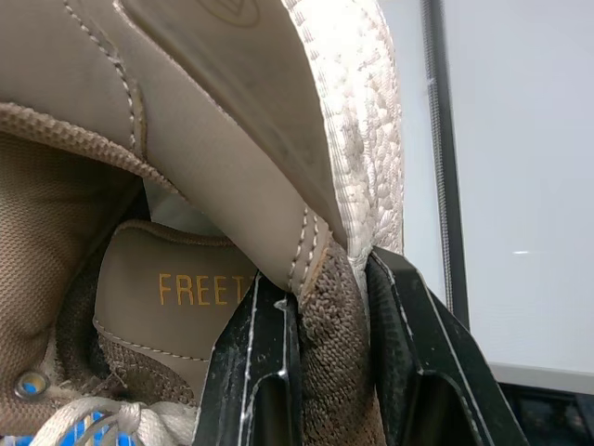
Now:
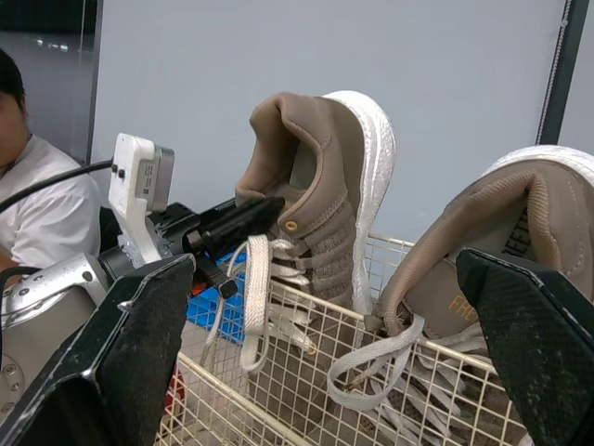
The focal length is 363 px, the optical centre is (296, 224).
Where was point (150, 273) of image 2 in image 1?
on the gripper
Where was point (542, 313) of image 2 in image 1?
on the gripper
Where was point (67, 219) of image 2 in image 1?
out of view
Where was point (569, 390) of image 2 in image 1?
on the gripper
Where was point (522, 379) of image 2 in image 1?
on the gripper
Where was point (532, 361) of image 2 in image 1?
on the gripper
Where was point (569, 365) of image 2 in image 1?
on the gripper
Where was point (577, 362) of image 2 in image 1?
on the gripper
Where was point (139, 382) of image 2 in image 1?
on the gripper
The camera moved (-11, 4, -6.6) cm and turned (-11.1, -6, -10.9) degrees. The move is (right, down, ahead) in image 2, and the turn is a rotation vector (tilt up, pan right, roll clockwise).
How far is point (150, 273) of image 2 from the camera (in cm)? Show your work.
Same point in image 1: it moves with the camera, so can't triangulate
Estimated depth ≈ 7.9 cm
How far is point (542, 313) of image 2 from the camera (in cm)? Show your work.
Same point in image 1: it moves with the camera, so can't triangulate
Estimated depth ≈ 6.9 cm
